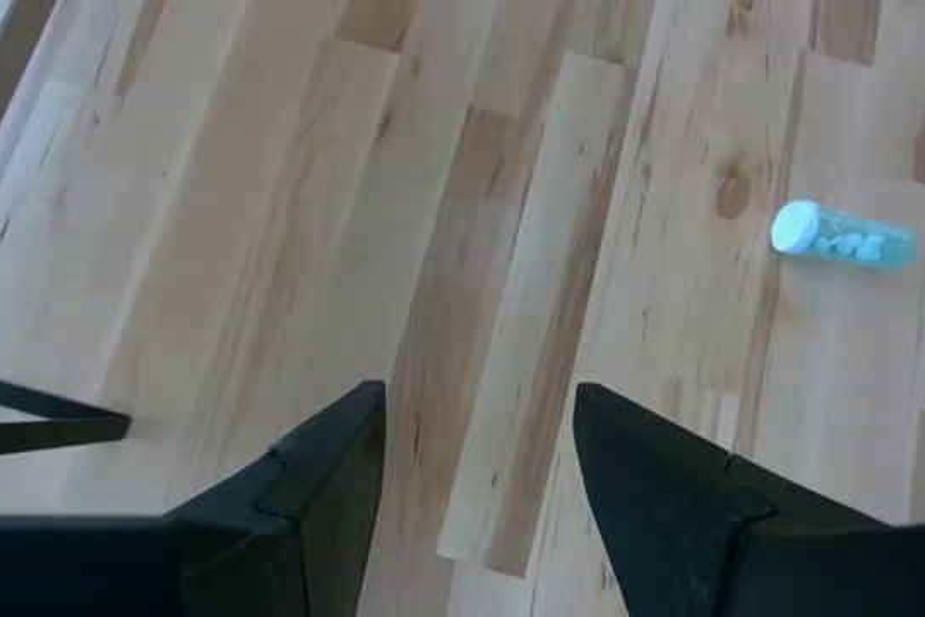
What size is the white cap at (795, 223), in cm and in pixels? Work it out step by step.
Actual size ≈ 2.7 cm
Opposite edges: (795, 201), (795, 252)
Apparent size = 252 - 201 = 51 px
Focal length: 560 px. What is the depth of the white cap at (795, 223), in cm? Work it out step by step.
Distance = focal length × actual size / apparent size = 560 × 2.7 / 51 = 29.6 cm
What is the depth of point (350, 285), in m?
0.281
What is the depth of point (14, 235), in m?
0.276
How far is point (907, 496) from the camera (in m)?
0.276
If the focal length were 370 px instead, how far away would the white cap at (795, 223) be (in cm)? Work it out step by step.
Distance = focal length × actual size / apparent size = 370 × 2.7 / 51 = 19.6 cm
